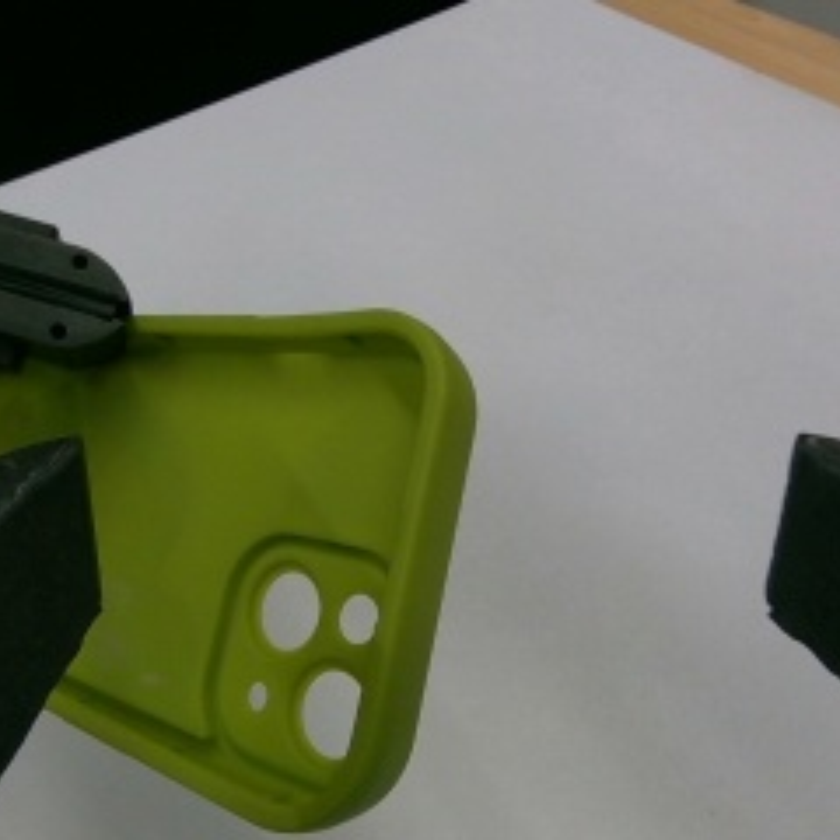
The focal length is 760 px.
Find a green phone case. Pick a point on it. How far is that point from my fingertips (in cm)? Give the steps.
Where the fingertips would meet: pixel (422, 464), depth ≈ 11.2 cm
Green phone case: pixel (274, 428), depth ≈ 13.4 cm
Ahead = object depth - fingertip depth = 13.4 - 11.2 = 2.2 cm
Right of the fingertips ≈ -2.4 cm
Down from the fingertips ≈ -0.5 cm
Distance = √(ahead² + right² + down²) = √(2.2² + (-2.4)² + (-0.5)²) = 3.3 cm
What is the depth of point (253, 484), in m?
0.133
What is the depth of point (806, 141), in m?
0.384
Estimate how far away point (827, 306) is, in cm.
31.1
